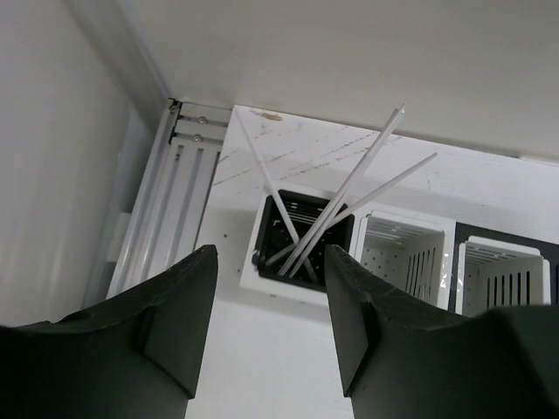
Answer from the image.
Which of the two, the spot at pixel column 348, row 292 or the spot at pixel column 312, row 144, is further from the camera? spot at pixel column 312, row 144
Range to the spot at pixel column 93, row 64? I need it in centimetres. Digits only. 43.9
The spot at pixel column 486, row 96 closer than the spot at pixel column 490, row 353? No
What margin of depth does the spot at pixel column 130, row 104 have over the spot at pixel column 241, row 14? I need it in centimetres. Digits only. 21.9
